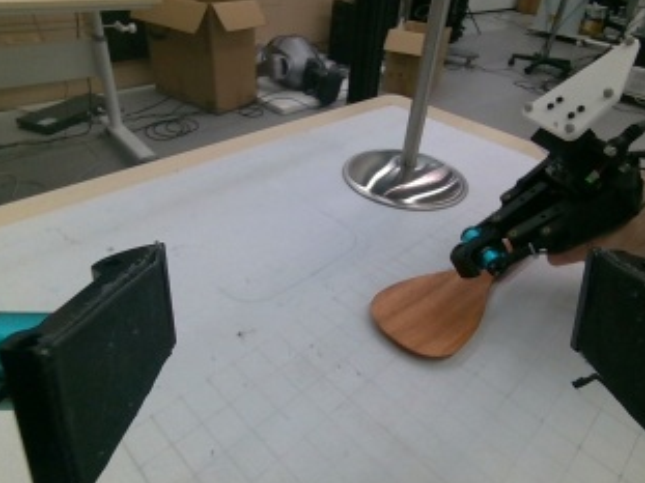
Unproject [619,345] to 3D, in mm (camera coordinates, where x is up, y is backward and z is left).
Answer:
(-19, -79, -53)

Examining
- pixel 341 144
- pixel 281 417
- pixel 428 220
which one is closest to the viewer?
pixel 281 417

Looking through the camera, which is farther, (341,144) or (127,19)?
(127,19)

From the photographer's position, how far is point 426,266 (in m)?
0.404

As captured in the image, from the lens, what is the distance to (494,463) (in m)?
0.259

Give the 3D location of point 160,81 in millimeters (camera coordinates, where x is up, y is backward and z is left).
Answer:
(881, -2488, 891)

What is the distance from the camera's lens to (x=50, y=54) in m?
1.717

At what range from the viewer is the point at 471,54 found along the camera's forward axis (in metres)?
3.588

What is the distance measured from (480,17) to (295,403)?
5308mm

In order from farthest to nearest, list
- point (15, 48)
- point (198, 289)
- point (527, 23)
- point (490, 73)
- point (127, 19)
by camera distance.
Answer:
1. point (527, 23)
2. point (490, 73)
3. point (127, 19)
4. point (15, 48)
5. point (198, 289)

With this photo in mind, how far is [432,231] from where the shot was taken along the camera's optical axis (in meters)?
0.452

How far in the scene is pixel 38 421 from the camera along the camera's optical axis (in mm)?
55

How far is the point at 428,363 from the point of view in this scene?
0.315 m

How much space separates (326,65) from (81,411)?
267.3 centimetres

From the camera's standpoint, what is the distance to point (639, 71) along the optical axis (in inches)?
114.89

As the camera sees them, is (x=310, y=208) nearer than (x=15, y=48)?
Yes

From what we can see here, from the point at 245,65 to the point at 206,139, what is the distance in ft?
1.739

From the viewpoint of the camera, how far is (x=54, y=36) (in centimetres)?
200.2

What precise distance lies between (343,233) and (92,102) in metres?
2.160

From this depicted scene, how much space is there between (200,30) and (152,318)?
2.351 metres

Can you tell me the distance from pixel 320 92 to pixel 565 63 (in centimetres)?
209.9

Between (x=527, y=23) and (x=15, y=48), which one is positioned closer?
(x=15, y=48)

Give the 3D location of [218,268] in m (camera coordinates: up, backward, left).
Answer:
(-0.023, -0.384, 0.088)
